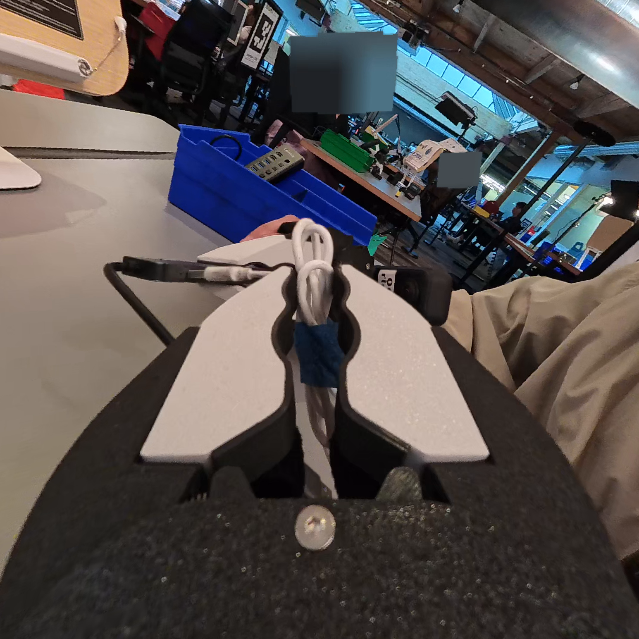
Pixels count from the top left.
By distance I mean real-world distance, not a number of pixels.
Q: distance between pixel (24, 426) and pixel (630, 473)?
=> 45.4 centimetres
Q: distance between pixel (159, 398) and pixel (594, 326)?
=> 43.1 centimetres
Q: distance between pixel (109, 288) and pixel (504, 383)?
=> 45.5 centimetres
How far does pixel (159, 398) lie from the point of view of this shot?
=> 7.4 centimetres
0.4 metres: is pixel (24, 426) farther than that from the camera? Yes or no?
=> no
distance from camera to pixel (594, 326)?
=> 35.5 centimetres
